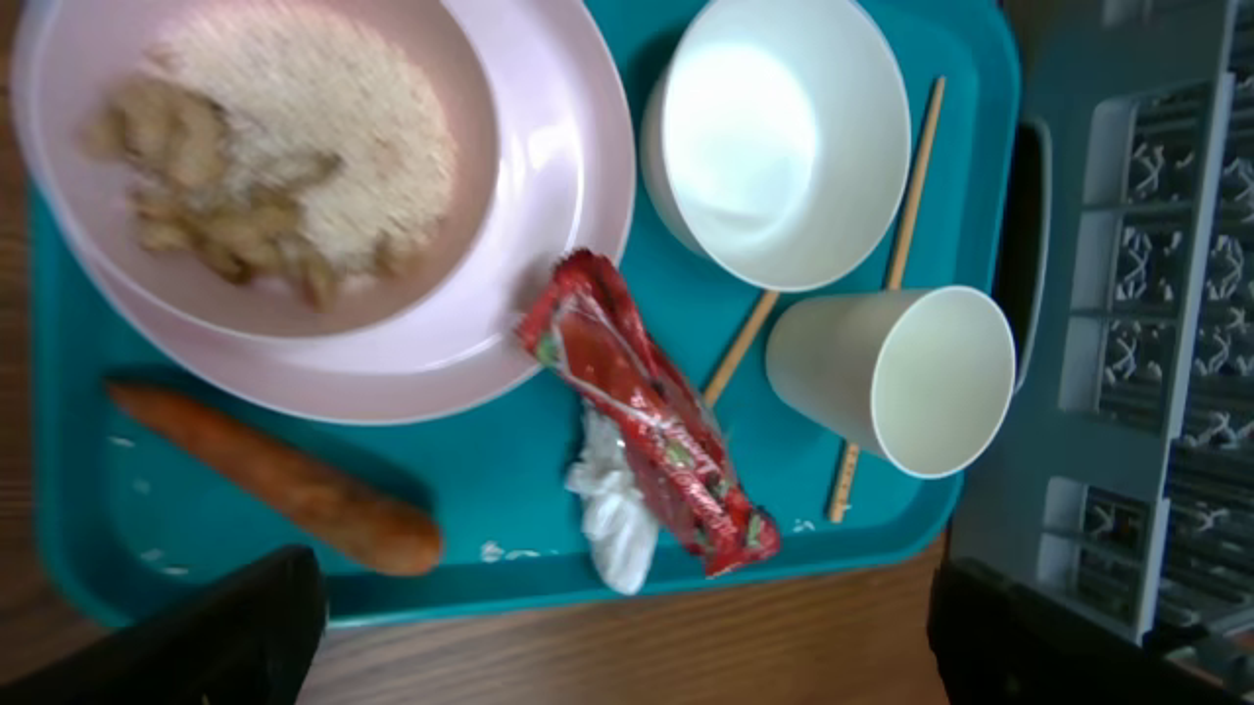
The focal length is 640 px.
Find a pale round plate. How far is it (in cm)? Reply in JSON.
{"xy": [428, 365], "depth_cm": 24.7}
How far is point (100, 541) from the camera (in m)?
0.21
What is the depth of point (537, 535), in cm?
28.0
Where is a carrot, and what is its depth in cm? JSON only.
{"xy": [377, 529], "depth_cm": 22.7}
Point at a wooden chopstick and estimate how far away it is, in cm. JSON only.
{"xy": [847, 469], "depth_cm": 33.9}
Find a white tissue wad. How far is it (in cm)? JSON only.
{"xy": [620, 525], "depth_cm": 26.4}
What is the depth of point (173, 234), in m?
0.19
